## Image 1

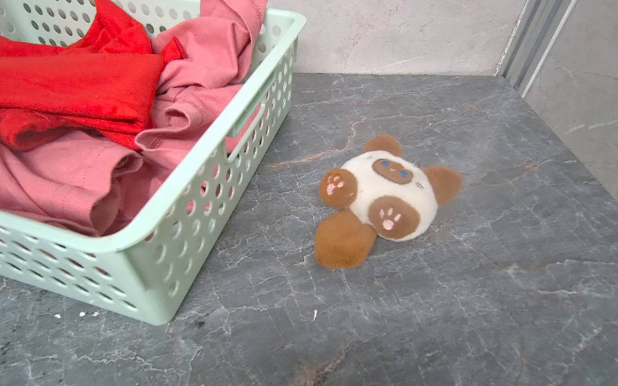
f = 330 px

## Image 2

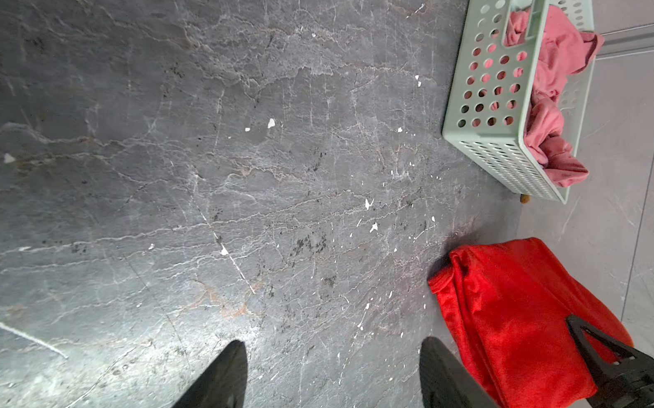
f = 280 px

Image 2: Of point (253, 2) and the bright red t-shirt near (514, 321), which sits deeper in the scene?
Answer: the bright red t-shirt near (514, 321)
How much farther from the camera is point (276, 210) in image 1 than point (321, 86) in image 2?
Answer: 5.2 cm
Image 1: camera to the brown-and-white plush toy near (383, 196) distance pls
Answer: 21.3 cm
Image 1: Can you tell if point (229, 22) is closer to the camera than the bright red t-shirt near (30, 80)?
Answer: no
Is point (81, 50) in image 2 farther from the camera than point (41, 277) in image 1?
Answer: no
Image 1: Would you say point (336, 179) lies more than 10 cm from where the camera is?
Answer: yes
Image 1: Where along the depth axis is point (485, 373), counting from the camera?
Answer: 17.1 cm
